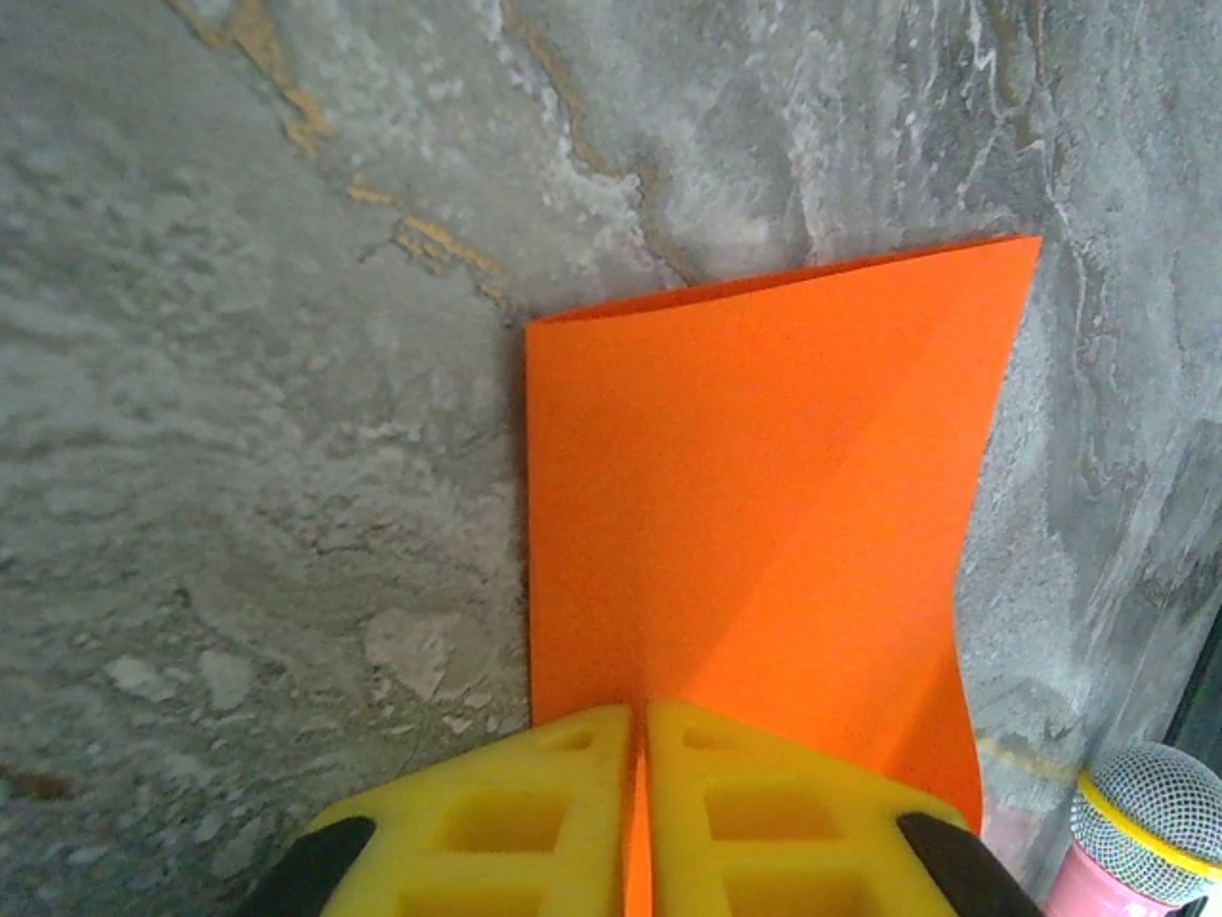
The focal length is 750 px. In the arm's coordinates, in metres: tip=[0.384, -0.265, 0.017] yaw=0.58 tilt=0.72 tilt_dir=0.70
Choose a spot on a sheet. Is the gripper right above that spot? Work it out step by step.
Sheet: pixel (764, 514)
Spot straight below the gripper: (629, 740)
Gap right in the picture ≈ 0.021 m
Gap up in the picture ≈ 0.026 m
Picture right, in the arm's axes = (cos(yaw), sin(yaw)) = (cos(0.58), sin(0.58)) = (0.836, 0.548)
Picture up, in the arm's axes = (-sin(yaw), cos(yaw)) = (-0.548, 0.836)
Move = gap right × picture right + gap up × picture up = 0.021 × (0.836, 0.548) + 0.026 × (-0.548, 0.836) = (0.003, 0.033) m
New position = tip + move = (0.384, -0.265) + (0.003, 0.033) = (0.387, -0.232) m
Distance to move = √(0.003² + 0.033²) = 0.033 m
Lined up (within 0.02 m)? 0.033 ≥ 0.02, so no
